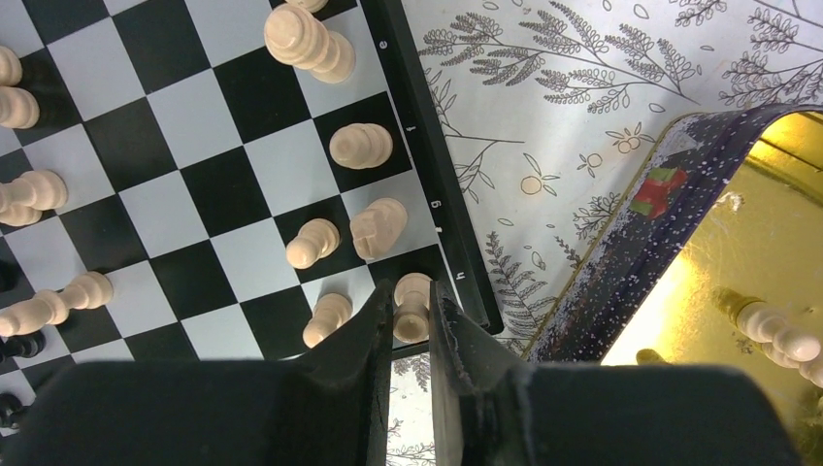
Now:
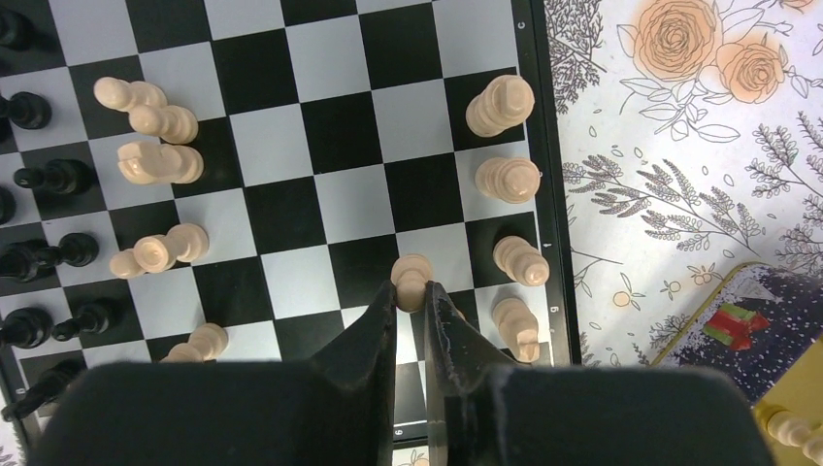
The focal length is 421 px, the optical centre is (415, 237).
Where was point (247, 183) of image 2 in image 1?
[85, 117]
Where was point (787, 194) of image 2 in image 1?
[724, 15]
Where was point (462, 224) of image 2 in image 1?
[311, 122]
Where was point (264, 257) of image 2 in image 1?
[122, 195]
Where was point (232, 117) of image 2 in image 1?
[50, 47]
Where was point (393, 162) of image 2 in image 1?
[221, 64]
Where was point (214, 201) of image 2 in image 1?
[60, 143]
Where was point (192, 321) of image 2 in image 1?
[75, 272]
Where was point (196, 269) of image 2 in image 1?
[63, 218]
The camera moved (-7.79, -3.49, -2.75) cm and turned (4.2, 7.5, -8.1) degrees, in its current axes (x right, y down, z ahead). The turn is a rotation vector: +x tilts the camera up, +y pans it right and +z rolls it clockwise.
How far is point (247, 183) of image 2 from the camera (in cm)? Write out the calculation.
Match in image 1: (85, 117)
Lens distortion: small
With the camera's turn undone = (85, 117) rotated by (-4.2, -7.5, 8.1) degrees = (16, 84)
Disparity in x = 16 - 247 = -231 px
Pixels from centre = 16 - 415 = -399 px
Depth = (focal length * move right - pixels from centre * move ahead) / disparity = (421 * (-7.79) - (-399) * (-2.75)) / (-231) = (-3279.59 - 1097.25) / (-231) = -4376.84 / (-231) = 18.9 cm
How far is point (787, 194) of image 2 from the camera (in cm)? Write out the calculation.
Match in image 1: (724, 15)
Lens distortion: small
With the camera's turn undone = (724, 15) rotated by (-4.2, -7.5, 8.1) degrees = (661, 106)
Disparity in x = 661 - 787 = -126 px
Pixels from centre = 661 - 415 = 246 px
Depth = (focal length * move right - pixels from centre * move ahead) / disparity = (421 * (-7.79) - 246 * (-2.75)) / (-126) = (-3279.59 - (-676.5)) / (-126) = -2603.09 / (-126) = 20.7 cm
